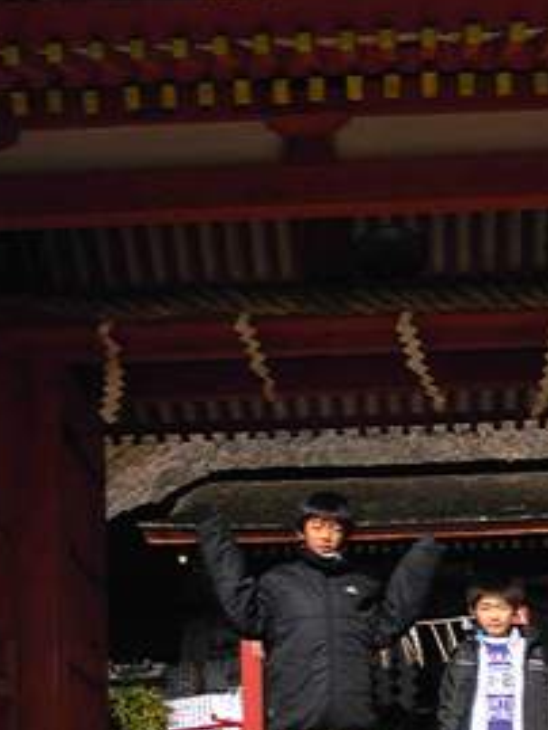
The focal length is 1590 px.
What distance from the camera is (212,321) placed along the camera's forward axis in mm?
8941

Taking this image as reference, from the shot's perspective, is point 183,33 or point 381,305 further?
point 381,305

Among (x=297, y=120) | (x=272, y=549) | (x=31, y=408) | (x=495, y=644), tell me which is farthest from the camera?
(x=272, y=549)

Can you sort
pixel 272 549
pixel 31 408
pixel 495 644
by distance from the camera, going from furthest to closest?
pixel 272 549 → pixel 31 408 → pixel 495 644

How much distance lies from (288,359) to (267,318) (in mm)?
1100

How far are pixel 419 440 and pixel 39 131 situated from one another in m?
13.1

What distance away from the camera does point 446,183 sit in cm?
774

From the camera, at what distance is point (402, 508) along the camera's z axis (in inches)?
578

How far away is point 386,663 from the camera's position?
1494 cm

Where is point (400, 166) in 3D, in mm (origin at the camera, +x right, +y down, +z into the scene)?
(612, -949, 7808)

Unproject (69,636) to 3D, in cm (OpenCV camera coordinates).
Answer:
(-117, 154, 904)

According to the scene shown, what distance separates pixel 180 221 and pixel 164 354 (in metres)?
1.59

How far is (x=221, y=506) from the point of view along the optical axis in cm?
1500

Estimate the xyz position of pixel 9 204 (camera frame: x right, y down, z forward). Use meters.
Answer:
(-1.25, -0.75, 7.80)

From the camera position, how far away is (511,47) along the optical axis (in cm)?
686

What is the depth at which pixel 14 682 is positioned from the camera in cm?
856

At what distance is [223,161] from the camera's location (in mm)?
7924

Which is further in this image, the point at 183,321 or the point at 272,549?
the point at 272,549

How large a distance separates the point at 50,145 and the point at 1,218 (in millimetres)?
441

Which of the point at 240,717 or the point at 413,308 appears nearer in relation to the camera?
the point at 413,308

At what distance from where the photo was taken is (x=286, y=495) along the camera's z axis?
1524 centimetres

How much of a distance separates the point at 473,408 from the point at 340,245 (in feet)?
7.43

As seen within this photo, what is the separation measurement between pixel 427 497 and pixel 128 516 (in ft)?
9.37
